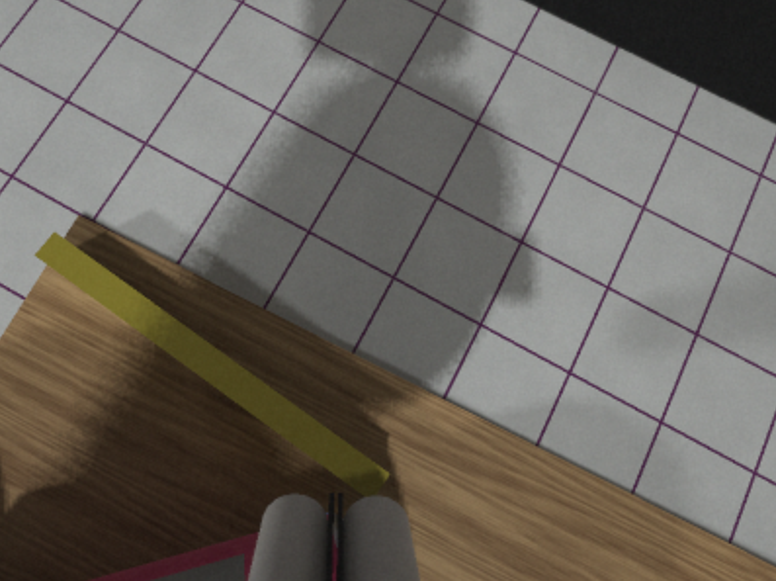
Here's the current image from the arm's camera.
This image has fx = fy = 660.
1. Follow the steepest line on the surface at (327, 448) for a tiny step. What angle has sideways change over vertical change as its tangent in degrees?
90
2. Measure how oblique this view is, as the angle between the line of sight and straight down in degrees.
13
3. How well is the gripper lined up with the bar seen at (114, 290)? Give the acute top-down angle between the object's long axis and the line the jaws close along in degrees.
34
